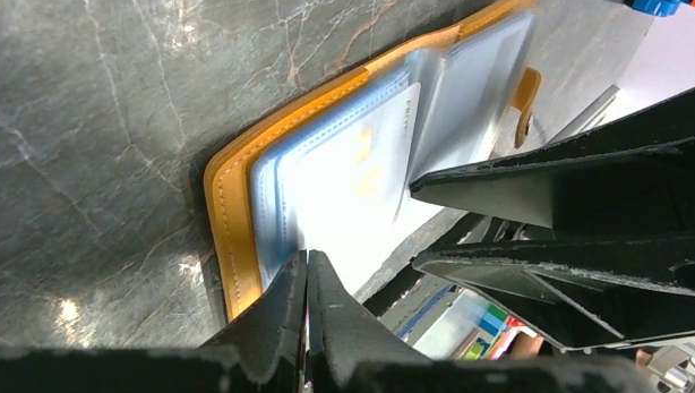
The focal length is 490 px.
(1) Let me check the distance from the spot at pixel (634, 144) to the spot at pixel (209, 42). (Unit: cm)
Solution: around 14.4 centimetres
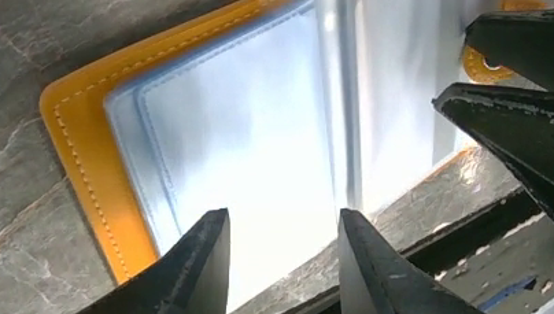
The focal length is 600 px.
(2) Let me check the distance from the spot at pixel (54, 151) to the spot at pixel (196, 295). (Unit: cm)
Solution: around 6.9 centimetres
